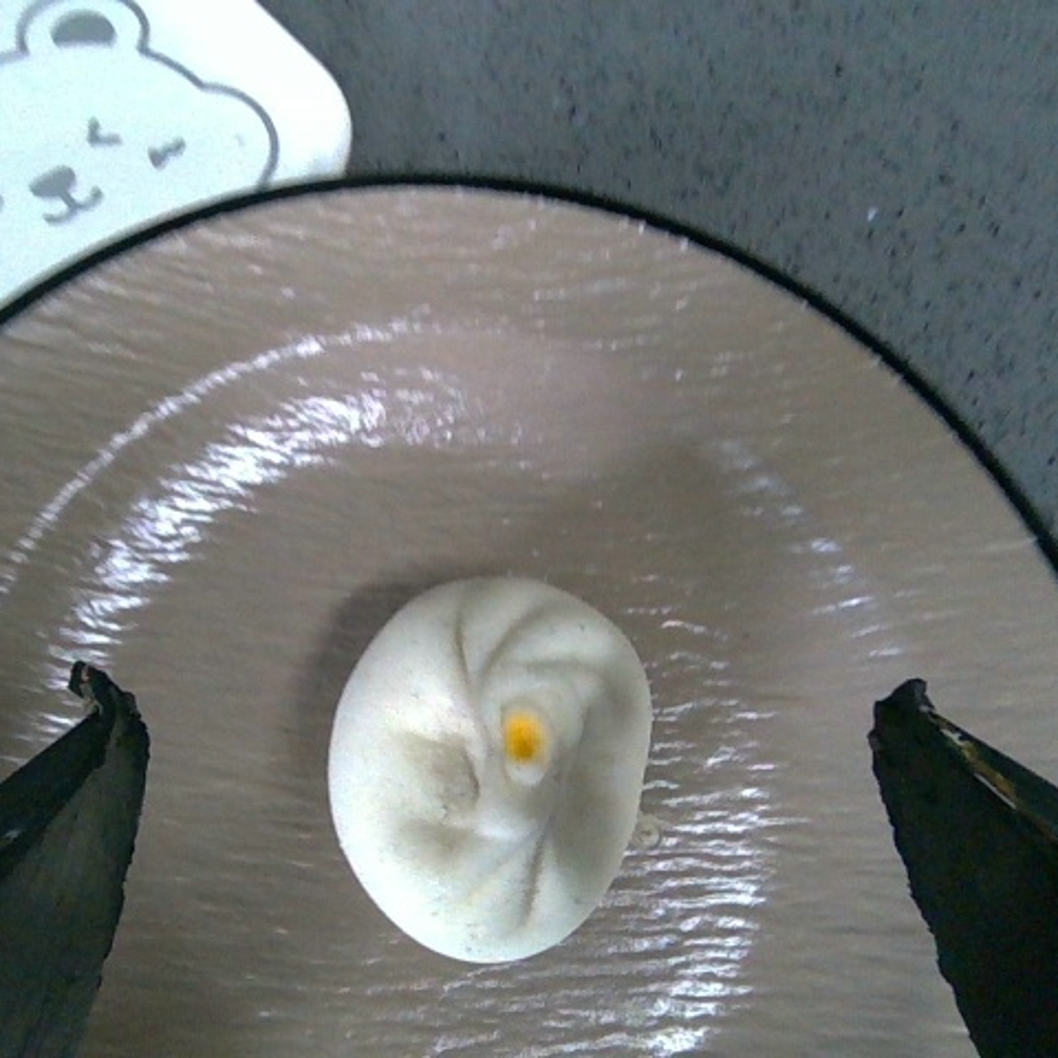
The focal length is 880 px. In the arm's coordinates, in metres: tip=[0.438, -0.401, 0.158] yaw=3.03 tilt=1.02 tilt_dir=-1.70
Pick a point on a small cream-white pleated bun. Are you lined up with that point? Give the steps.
Small cream-white pleated bun: pixel (492, 772)
Where the gripper would land if lowered straight down: (471, 781)
Gap right in the image ≈ 0.003 m
Gap up in the image ≈ 0.001 m
Image right, in the arm's axes = (cos(yaw), sin(yaw)) = (cos(3.03), sin(3.03)) = (-0.994, 0.111)
Image up, in the arm's axes = (-sin(yaw), cos(yaw)) = (-0.111, -0.994)
Move = gap right * image right + gap up * image up = 0.003 * (-0.994, 0.111) + 0.001 * (-0.111, -0.994) = (-0.003, -0.001) m
New position = tip + move = (0.438, -0.401) + (-0.003, -0.001) = (0.435, -0.402) m
Distance to move = sqrt((-0.003)^2 + (-0.001)^2) = 0.003 m
Lined up (within 0.02 m)? 0.003 < 0.02, so yes
